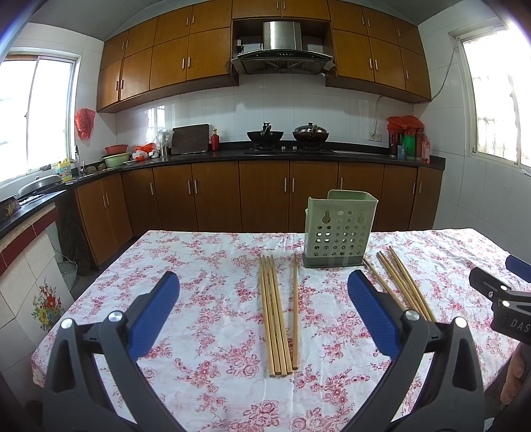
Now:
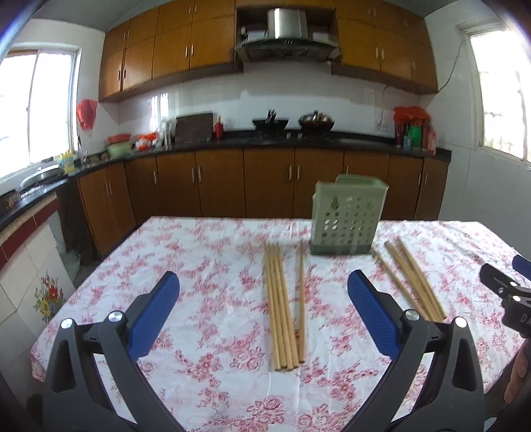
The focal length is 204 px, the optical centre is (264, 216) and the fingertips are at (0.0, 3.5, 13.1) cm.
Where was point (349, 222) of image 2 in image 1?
[341, 235]
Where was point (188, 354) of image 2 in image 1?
[187, 362]
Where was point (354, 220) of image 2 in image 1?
[346, 233]
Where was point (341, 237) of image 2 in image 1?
[333, 249]
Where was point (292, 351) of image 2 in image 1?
[286, 358]
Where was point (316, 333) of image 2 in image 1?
[309, 341]
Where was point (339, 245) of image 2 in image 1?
[331, 257]
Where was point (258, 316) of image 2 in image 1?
[254, 326]
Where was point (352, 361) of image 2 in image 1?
[344, 367]
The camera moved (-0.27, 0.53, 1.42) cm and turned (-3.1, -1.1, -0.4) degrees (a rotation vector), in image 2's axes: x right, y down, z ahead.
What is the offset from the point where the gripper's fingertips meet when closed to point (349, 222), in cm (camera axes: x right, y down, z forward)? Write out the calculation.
Match in image 1: (341, 235)
Lens distortion: small
Corrected for the turn = (341, 235) rotated by (3.1, 1.1, 0.4) degrees = (345, 225)
Disparity in x = 345 - 349 = -4 px, too small to triangulate
Depth ≈ 33.9 cm
Right of the camera ≈ 15.1 cm
Down from the camera ≈ 1.0 cm
Offset = (right, down, depth) - fingertips = (15.1, 1.0, 33.9) - (0.0, 3.5, 13.1) = (15.1, -2.5, 20.8) cm
Between the fingers? no
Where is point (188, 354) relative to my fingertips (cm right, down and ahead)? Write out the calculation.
Match in image 1: (187, 362)
Lens distortion: too large to triangulate
Depth ≈ 18.4 cm
Right of the camera ≈ -8.8 cm
Down from the camera ≈ 15.9 cm
Offset = (right, down, depth) - fingertips = (-8.8, 15.9, 18.4) - (0.0, 3.5, 13.1) = (-8.8, 12.4, 5.3) cm
Between the fingers? no
